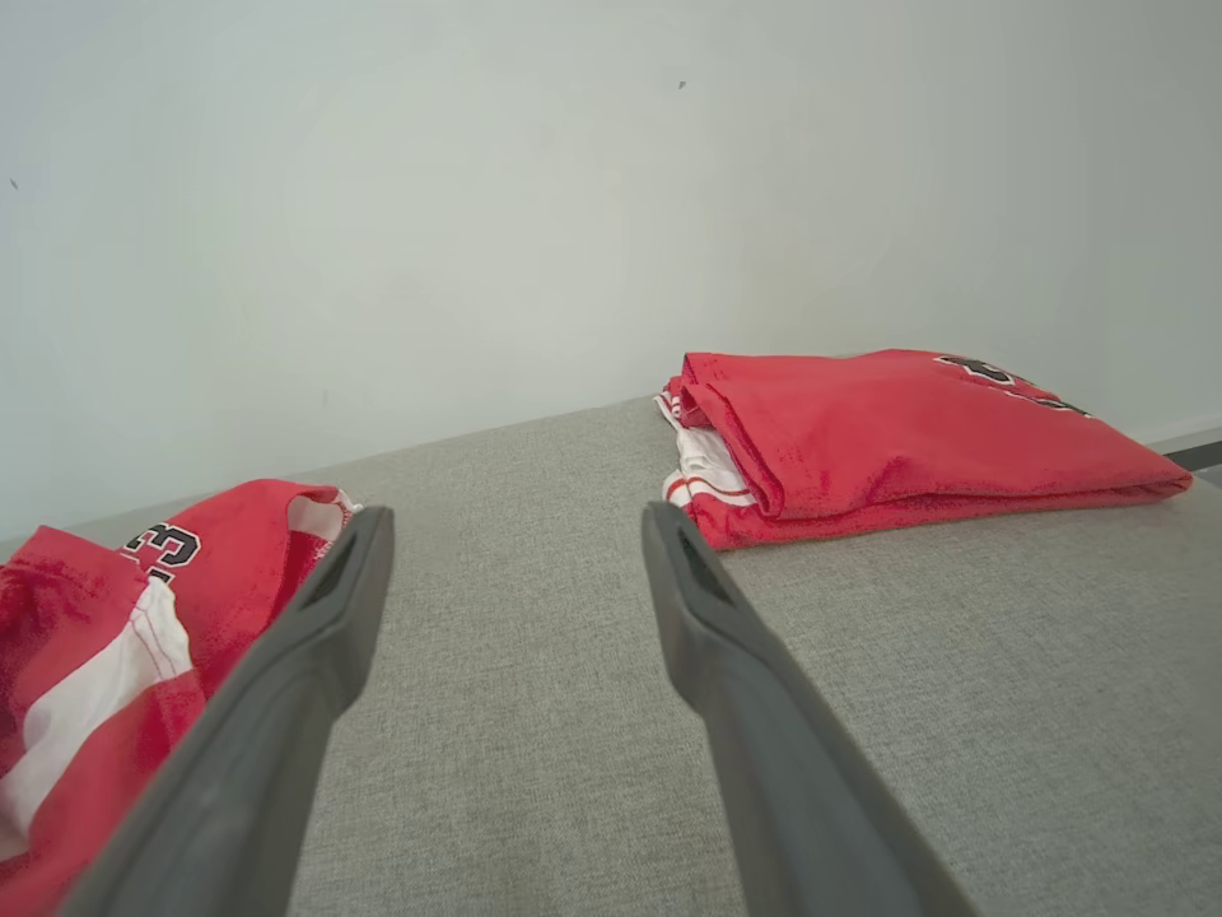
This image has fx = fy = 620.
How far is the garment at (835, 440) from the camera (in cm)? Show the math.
Actual size: about 20.0 cm
Opposite edges: (680, 453), (1099, 420)
Size in the image = sqrt((1099 - 680)^2 + (453 - 420)^2) = 420 px
Depth = focal length * actual size / size in the image = 620 * 20.0 / 420 = 29.5 cm
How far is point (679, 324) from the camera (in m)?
0.609
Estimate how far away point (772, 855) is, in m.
0.063
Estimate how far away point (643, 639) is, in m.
0.241
